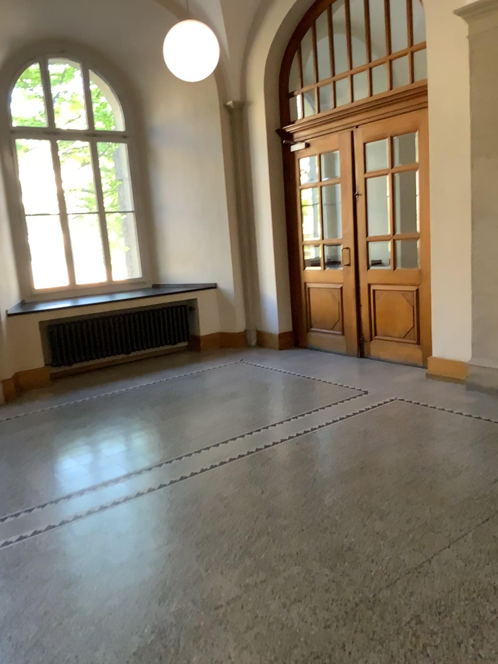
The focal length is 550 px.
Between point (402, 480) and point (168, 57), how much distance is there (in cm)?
388

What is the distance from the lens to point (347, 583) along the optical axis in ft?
8.05

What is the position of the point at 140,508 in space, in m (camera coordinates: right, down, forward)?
(-0.64, 1.10, 3.29)

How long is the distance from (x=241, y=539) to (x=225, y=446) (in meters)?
1.33

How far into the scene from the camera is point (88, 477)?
12.4ft

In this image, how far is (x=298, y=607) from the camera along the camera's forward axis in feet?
7.64

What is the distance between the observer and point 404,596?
2.34 meters

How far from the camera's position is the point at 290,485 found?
11.4 feet

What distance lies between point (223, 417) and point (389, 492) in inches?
74.7

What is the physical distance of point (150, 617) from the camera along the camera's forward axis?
7.66 ft

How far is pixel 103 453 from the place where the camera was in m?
4.16

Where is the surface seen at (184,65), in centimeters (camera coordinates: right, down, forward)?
(-55, -223, 475)

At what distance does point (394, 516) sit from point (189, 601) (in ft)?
3.95

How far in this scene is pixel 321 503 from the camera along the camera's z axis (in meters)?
3.19

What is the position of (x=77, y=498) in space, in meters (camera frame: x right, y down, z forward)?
(-1.07, 1.09, 3.47)

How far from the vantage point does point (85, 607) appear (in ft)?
7.97
